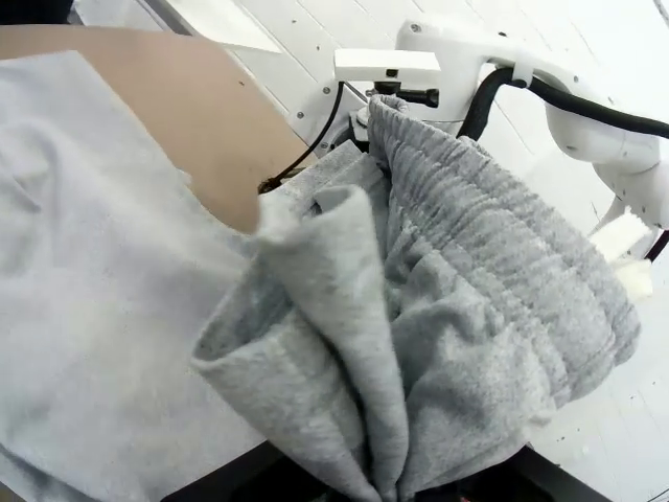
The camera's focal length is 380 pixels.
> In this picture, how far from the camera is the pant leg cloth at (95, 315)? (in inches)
~8.2 in.
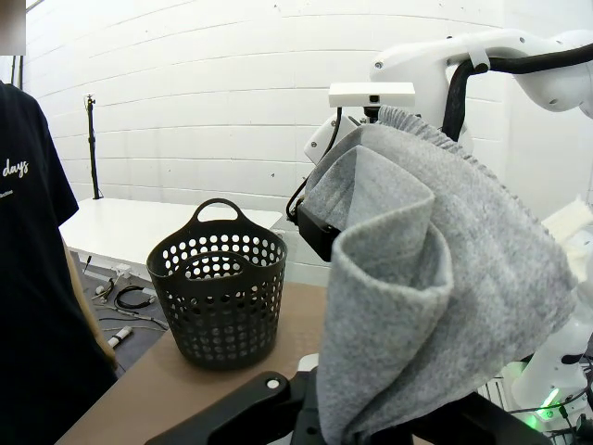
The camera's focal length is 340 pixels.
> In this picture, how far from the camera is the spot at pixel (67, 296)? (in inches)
~17.8 in.
